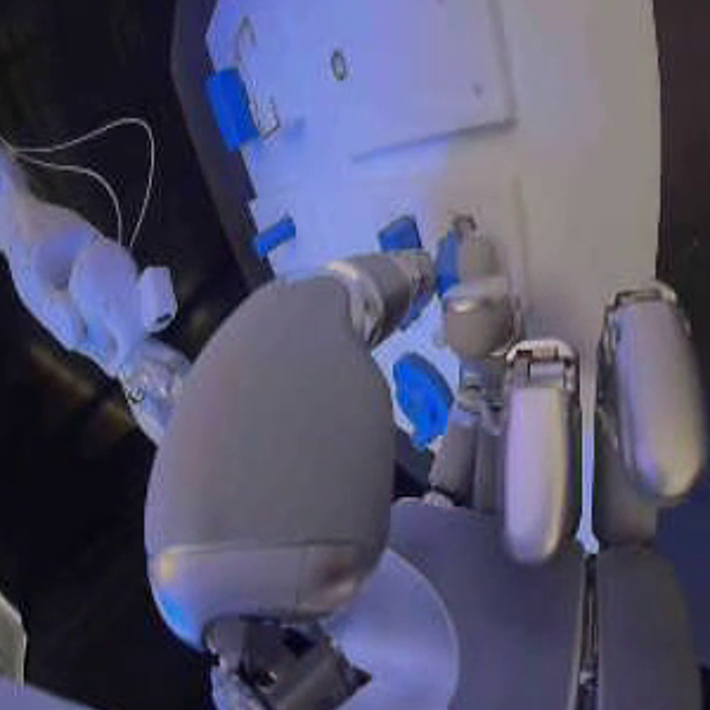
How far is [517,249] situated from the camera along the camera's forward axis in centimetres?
11.3

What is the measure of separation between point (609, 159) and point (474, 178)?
0.177ft

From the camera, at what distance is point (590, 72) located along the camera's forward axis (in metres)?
0.063

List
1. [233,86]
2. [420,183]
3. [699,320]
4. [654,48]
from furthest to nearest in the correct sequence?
1. [233,86]
2. [420,183]
3. [699,320]
4. [654,48]

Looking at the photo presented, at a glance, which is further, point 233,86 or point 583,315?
point 233,86

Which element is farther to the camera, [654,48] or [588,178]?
[588,178]

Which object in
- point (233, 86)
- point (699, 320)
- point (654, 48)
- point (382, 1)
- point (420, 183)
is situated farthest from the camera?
point (233, 86)

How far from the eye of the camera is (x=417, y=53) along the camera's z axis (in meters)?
0.100

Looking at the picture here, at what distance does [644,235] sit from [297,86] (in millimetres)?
199

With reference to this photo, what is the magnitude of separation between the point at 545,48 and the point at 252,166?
304 mm

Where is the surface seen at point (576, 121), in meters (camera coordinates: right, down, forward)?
(0.069, -0.059, 0.074)

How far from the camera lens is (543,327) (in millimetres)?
124

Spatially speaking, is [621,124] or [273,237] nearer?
[621,124]

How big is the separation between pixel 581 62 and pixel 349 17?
4.09 inches

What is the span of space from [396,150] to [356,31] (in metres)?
0.050

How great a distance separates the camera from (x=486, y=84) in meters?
0.087

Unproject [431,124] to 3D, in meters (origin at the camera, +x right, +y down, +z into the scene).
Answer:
(0.029, -0.074, 0.112)

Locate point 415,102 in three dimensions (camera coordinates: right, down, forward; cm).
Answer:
(2.2, -8.2, 11.3)

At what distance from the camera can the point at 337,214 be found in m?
0.212

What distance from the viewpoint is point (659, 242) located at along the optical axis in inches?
2.74

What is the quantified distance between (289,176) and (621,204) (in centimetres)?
23.4

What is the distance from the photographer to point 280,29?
15.4 cm

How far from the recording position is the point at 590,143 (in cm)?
7.4
